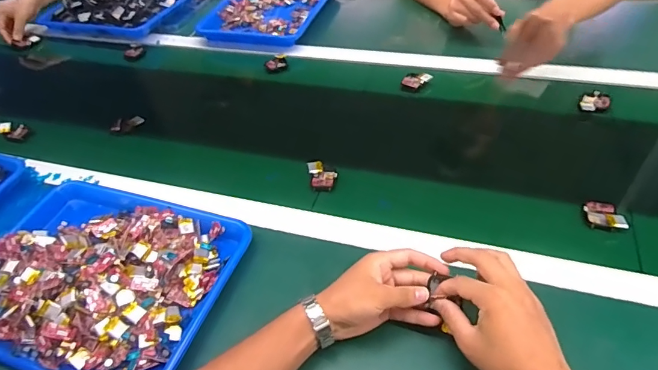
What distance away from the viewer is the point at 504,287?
38.7 centimetres

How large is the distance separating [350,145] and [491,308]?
41.28 inches

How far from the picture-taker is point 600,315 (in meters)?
0.468

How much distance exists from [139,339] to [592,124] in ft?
2.310

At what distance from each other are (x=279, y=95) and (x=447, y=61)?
71.3 centimetres

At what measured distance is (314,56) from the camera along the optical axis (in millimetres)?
841

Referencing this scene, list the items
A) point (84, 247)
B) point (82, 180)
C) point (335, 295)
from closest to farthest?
1. point (335, 295)
2. point (84, 247)
3. point (82, 180)

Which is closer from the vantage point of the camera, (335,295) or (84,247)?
(335,295)

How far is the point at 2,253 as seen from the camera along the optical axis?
0.564 metres

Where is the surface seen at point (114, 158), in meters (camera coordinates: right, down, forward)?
(-0.416, -0.050, 0.855)

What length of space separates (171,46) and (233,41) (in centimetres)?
13.2

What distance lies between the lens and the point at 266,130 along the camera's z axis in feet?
4.784

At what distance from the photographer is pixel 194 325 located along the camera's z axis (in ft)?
1.555

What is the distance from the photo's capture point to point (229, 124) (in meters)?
1.445

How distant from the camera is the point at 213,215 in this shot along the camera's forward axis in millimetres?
578

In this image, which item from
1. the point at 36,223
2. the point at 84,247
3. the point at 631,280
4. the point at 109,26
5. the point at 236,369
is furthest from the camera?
the point at 109,26

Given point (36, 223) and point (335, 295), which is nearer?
point (335, 295)

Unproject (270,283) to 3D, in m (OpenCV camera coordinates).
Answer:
(-0.075, 0.126, 0.554)

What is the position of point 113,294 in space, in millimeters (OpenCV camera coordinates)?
(-246, 126, 499)

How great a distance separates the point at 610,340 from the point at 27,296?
0.642 metres

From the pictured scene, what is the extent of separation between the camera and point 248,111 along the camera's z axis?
140.3 cm

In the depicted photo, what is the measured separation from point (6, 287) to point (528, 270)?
63.4cm

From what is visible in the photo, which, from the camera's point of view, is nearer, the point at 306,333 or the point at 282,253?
the point at 306,333
